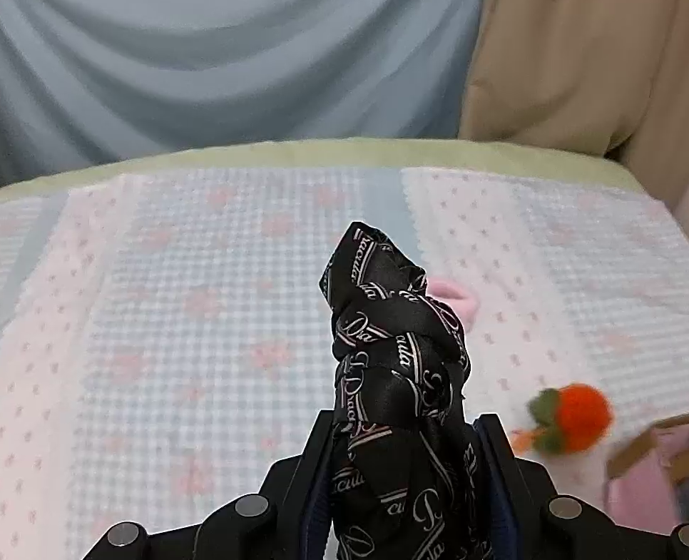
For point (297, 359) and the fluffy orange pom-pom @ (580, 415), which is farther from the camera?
point (297, 359)
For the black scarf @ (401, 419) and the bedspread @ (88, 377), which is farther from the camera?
bedspread
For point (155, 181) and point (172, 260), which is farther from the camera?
point (155, 181)
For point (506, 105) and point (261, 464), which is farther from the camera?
point (506, 105)
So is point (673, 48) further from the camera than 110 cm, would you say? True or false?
false
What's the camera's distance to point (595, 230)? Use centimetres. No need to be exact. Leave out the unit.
64
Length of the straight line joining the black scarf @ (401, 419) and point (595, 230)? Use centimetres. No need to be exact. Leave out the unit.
68
